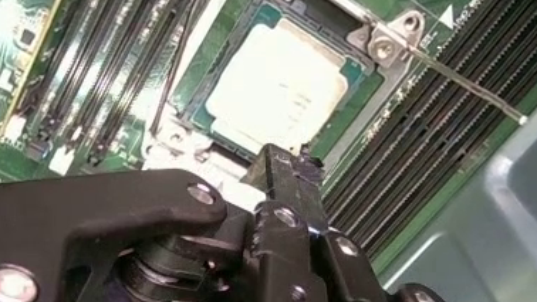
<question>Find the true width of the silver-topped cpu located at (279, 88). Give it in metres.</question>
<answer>I'd estimate 0.042m.</answer>
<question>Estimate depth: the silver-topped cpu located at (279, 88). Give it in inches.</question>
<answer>I'd estimate 8.1in.</answer>
